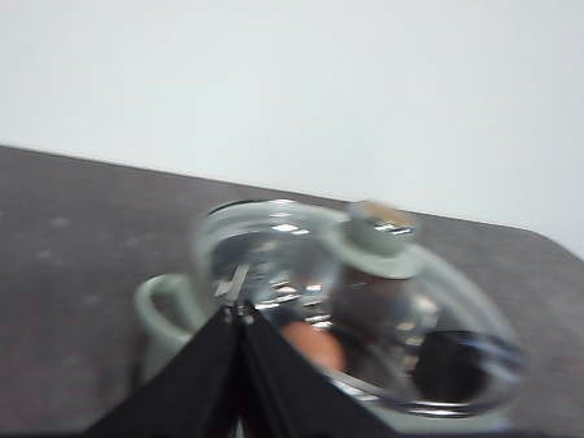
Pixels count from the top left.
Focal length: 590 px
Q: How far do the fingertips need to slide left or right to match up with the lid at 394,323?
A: right: 12.6 cm
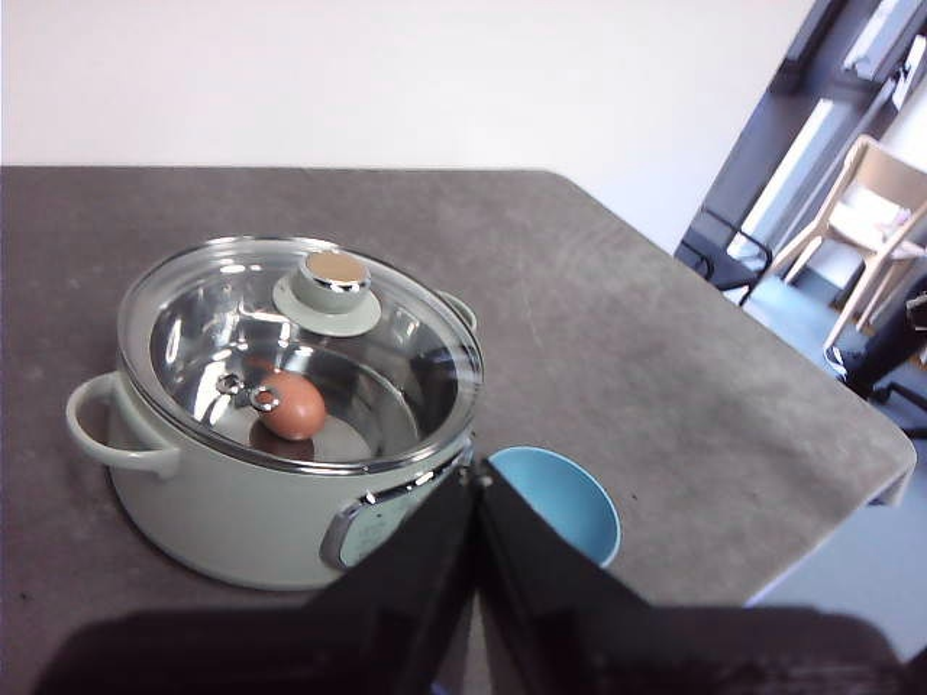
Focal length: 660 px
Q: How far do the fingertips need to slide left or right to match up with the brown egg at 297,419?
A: left: 12.2 cm
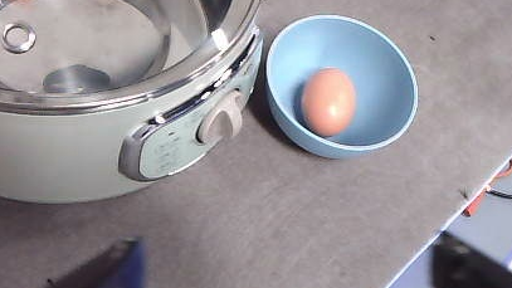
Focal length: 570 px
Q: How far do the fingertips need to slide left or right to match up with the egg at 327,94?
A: right: 3.0 cm
